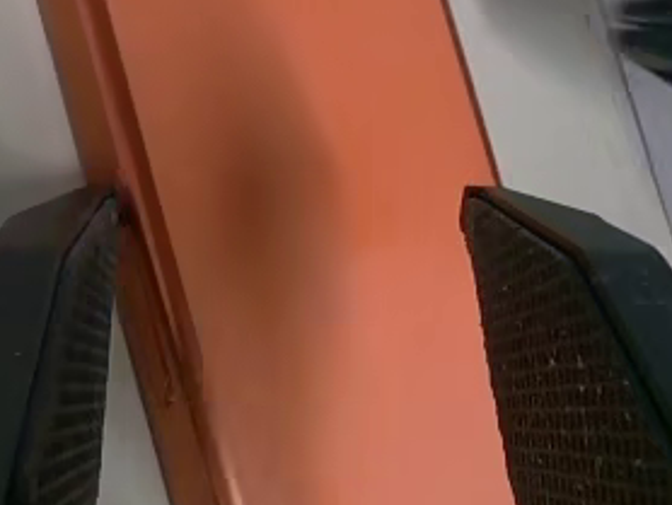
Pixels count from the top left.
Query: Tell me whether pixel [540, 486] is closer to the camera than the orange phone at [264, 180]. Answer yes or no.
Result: Yes.
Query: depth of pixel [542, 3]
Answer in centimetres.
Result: 20.4cm from the camera.
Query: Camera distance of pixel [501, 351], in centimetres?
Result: 10.6cm or so.
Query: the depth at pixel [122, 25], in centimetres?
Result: It's about 10.1cm away.
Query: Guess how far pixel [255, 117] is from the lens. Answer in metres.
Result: Approximately 0.115m.
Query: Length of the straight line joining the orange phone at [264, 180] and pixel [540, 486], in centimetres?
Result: I'd say 4.6cm.
